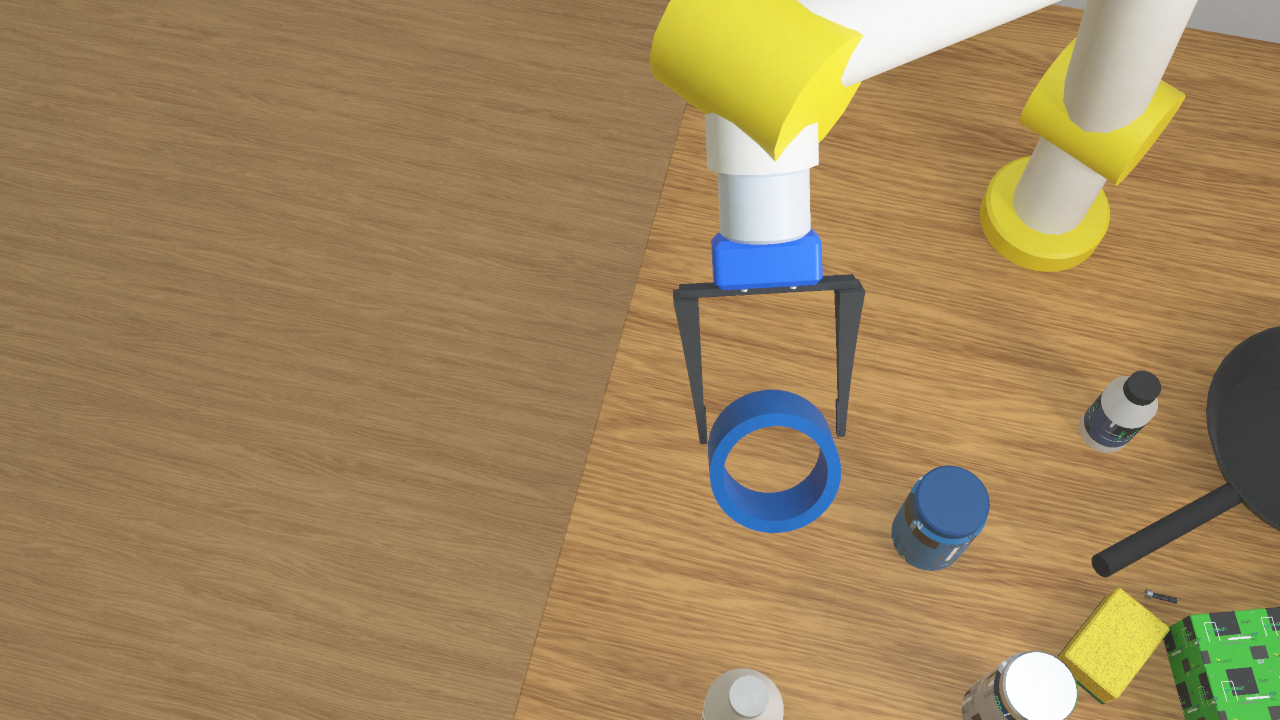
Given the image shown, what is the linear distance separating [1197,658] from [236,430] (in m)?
1.405

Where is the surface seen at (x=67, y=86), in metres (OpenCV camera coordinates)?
(-1.047, -0.500, 2.155)

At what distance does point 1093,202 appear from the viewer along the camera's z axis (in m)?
1.256

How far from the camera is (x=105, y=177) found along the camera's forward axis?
206.8cm

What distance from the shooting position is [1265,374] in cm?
120.1

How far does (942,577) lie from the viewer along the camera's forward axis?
112.0cm

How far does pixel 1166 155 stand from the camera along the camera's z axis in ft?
4.338

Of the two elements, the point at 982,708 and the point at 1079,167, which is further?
the point at 1079,167

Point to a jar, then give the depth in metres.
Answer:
(940,518), 1.028 metres

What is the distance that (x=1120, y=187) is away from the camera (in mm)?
1305

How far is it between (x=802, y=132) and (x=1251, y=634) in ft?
2.069

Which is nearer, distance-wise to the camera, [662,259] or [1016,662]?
[1016,662]

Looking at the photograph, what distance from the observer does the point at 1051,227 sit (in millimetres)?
1228

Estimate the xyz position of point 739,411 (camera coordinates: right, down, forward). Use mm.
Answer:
(73, 38, 865)

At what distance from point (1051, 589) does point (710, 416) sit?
364mm

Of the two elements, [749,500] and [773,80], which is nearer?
[773,80]

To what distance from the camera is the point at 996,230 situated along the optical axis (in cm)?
124.8

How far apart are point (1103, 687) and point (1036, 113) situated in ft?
1.720
